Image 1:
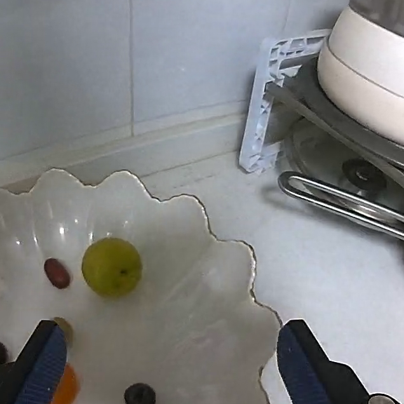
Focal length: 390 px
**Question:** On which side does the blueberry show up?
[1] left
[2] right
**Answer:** [1]

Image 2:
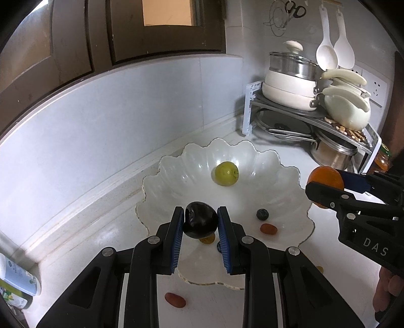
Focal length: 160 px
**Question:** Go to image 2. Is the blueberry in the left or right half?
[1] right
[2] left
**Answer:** [1]

